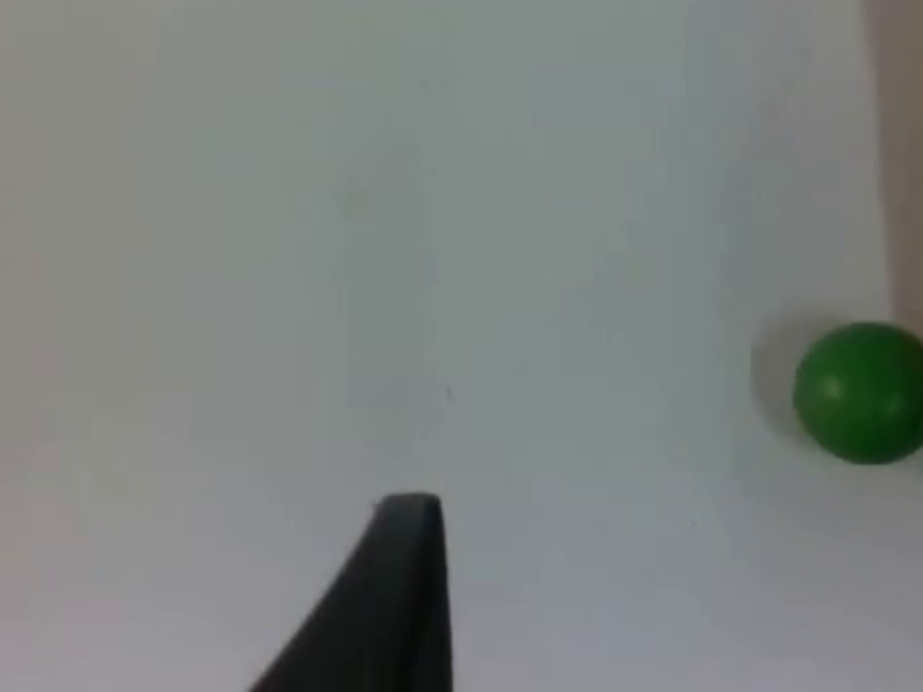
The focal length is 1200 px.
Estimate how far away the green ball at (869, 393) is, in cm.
35.7
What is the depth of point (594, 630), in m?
0.361
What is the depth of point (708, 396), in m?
0.387
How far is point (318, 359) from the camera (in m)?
0.379
